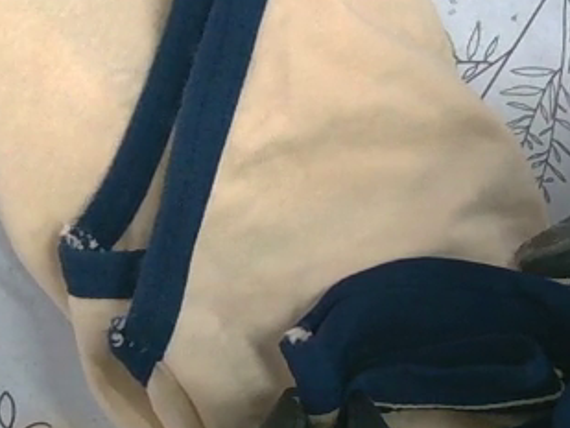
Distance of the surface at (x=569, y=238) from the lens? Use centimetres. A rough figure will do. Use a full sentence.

In this image, the depth of the surface at (x=569, y=238) is roughly 13 centimetres.

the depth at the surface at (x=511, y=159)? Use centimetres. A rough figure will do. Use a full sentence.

The depth of the surface at (x=511, y=159) is 15 centimetres.

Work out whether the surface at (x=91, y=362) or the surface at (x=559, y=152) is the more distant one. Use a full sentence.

When the surface at (x=91, y=362) and the surface at (x=559, y=152) are compared by camera distance, the farther is the surface at (x=559, y=152).

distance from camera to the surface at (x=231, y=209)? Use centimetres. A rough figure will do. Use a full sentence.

In camera coordinates, the surface at (x=231, y=209) has a depth of 14 centimetres.

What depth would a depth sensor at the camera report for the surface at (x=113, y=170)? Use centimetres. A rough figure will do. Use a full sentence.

Looking through the camera, the surface at (x=113, y=170) is about 14 centimetres away.

